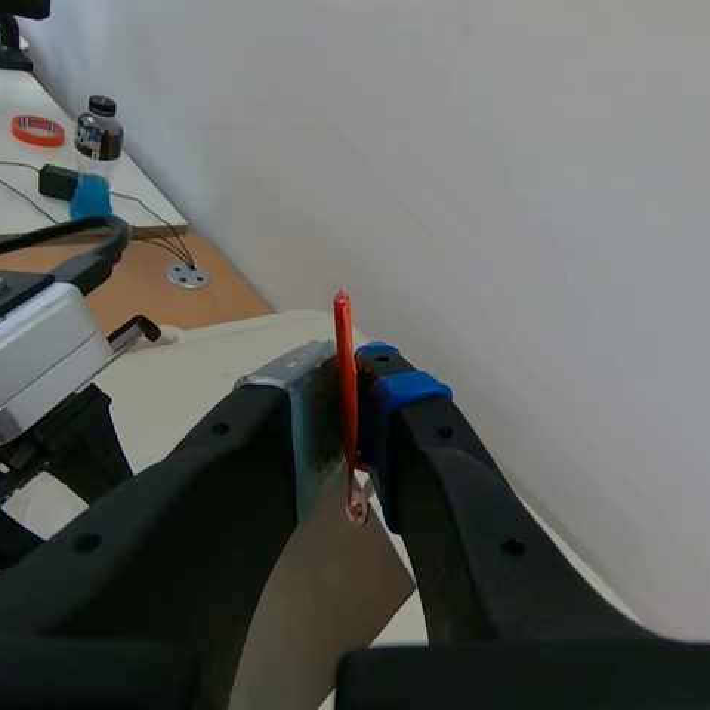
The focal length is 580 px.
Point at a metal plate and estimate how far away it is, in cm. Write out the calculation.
Pixel: (185, 277)
Edges: (166, 271), (209, 281)
Apparent span = √((209 − 166)² + (281 − 271)²) = 44 px
Actual span ≈ 7.4 cm
Depth = focal length × actual span ÷ apparent span = 580 × 7.4 ÷ 44 = 97.5 cm
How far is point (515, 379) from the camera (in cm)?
75.1
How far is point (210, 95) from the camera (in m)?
1.027
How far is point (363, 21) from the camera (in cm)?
77.8
